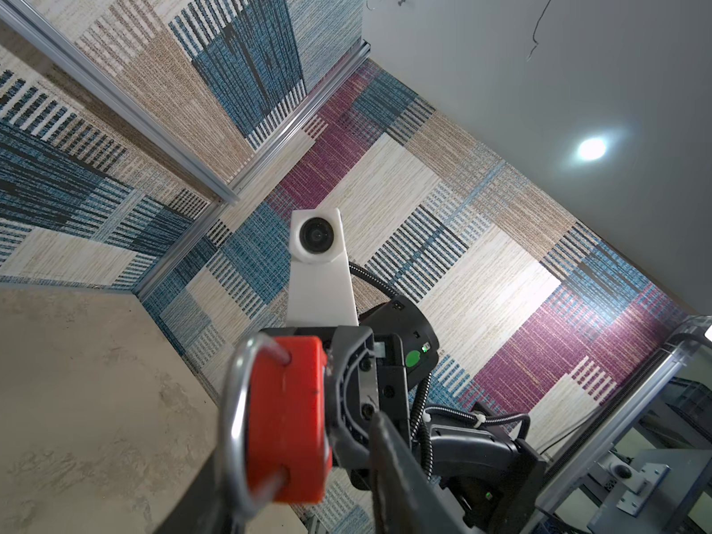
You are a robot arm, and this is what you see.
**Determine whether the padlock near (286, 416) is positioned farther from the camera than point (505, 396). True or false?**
false

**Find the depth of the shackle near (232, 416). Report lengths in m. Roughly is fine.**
approximately 0.06m

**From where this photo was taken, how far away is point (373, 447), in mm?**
approximately 92mm

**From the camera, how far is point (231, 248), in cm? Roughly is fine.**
approximately 82cm

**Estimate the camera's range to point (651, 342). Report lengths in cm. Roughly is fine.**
approximately 79cm

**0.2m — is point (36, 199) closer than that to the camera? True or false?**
false

